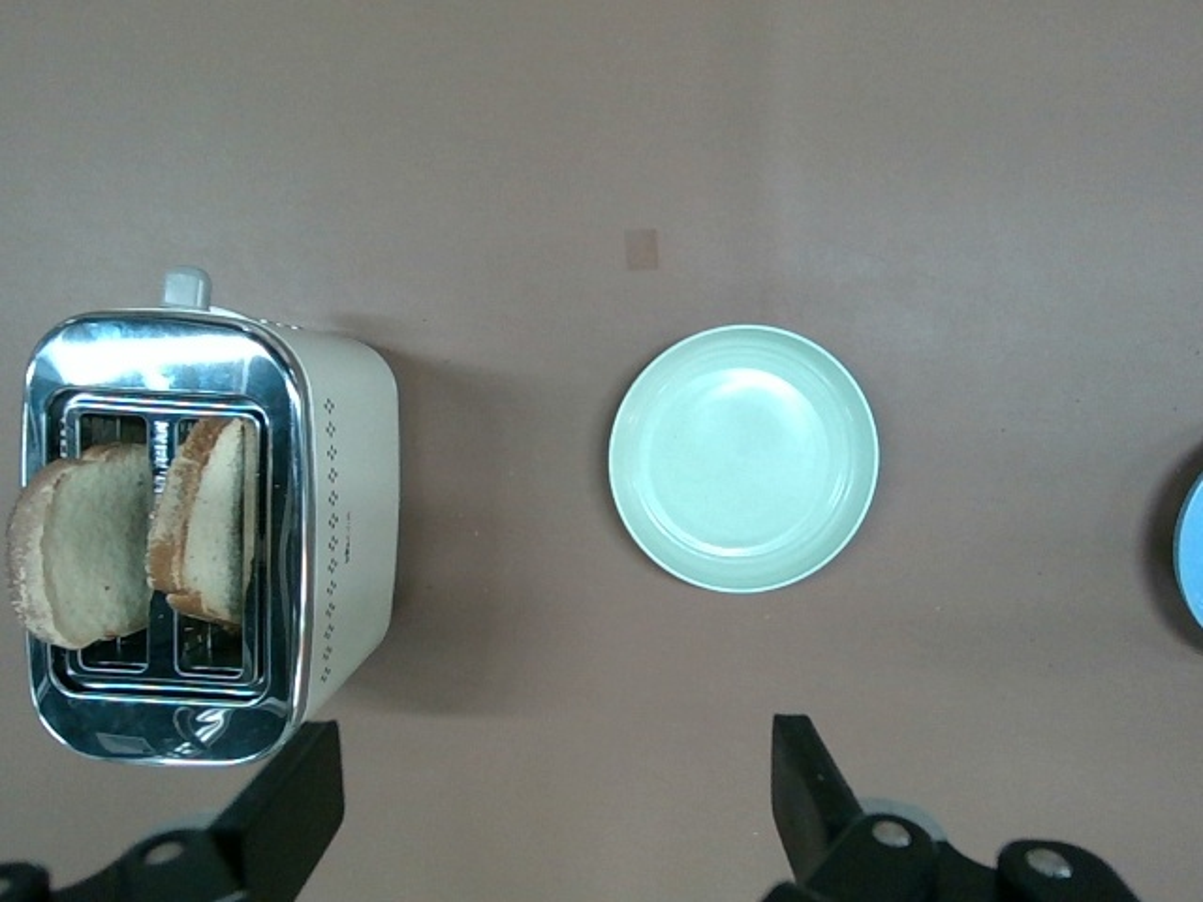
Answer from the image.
Width of the pale mint-green plate please. Report lengths in inches. I'd estimate 7.9 inches.
I'd like to know which is nearer the camera: the toaster or the pale mint-green plate. That would be the toaster.
